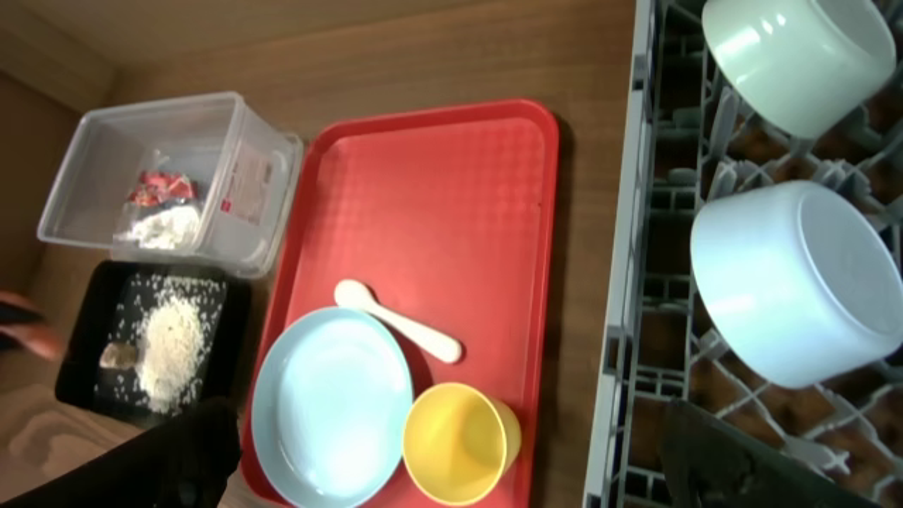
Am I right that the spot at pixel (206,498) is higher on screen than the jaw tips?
No.

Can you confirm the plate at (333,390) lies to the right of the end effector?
No

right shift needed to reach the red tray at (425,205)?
No

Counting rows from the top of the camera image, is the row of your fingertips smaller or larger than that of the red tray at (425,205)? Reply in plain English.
The row number is larger for the fingertips.

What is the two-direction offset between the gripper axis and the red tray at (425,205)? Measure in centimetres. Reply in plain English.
Move the gripper 2.5 centimeters to the left and 7.9 centimeters down.

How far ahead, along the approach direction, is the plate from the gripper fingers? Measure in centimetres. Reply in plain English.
Around 28.2 centimeters to go.

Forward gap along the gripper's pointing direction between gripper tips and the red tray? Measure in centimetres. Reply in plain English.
About 37.6 centimeters.

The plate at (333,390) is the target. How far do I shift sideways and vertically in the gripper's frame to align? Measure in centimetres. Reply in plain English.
To center the plate at (333,390) on the tool axis, the gripper moves 11.4 centimeters to the left and 23.9 centimeters down.

